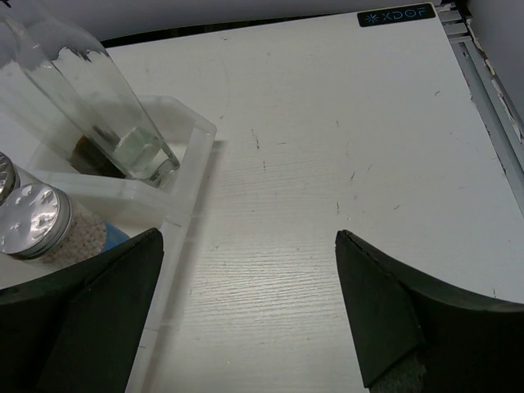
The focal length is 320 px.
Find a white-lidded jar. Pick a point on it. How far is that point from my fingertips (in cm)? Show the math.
Where the fingertips would meet: at (248, 237), depth ~ 14.9 cm
White-lidded jar: at (50, 232), depth ~ 22.7 cm
Forward = object depth - fingertip depth = 22.7 - 14.9 = 7.8 cm
Right of the fingertips ~ -14.5 cm
Down from the fingertips ~ 0.6 cm
Distance = sqrt(forward**2 + right**2 + down**2) = sqrt(7.8**2 + (-14.5)**2 + 0.6**2) = 16.5 cm
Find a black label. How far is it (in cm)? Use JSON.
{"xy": [419, 11], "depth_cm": 48.0}
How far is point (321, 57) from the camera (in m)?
0.467
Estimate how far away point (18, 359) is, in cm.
6.4
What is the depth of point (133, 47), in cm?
53.3
